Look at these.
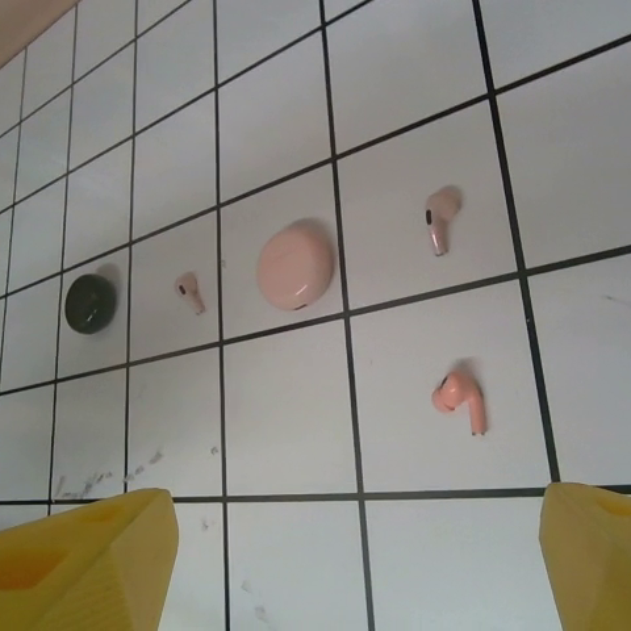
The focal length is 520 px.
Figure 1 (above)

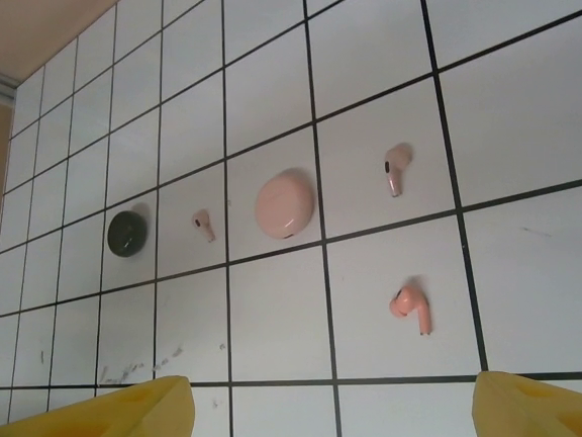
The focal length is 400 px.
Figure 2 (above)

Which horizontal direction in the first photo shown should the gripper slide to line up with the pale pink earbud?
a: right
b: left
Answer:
a
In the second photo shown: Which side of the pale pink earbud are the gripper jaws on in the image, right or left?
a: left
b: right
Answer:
a
